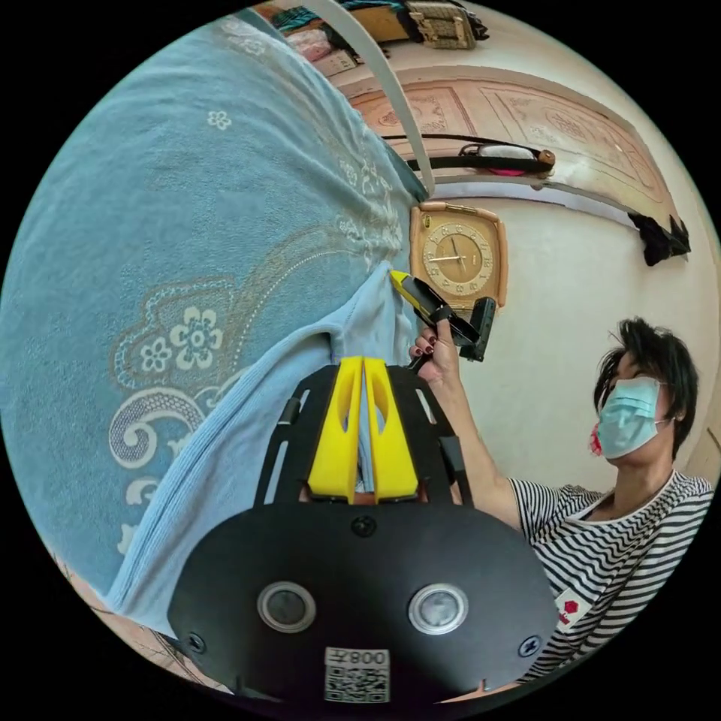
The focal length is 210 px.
Pixel <188, 409> — depth in cm? Roughly is fine. Reply in plain English.
That's 15 centimetres.

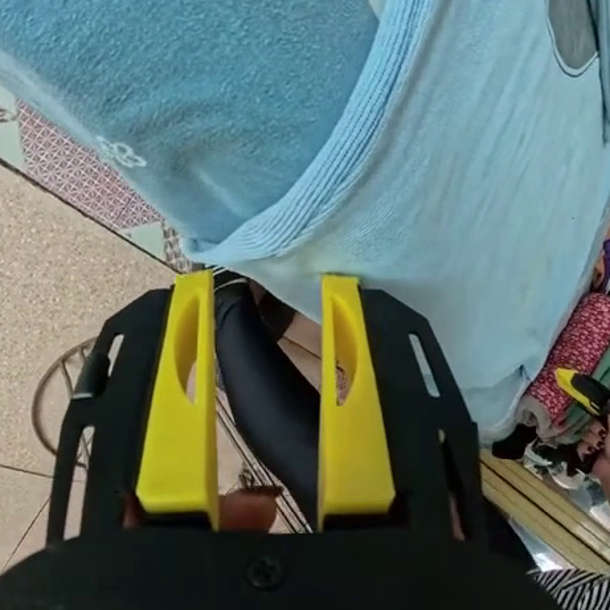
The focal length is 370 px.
Pixel <20, 461> — depth in cm? Roughly is fine. Reply in plain English.
That's 95 centimetres.

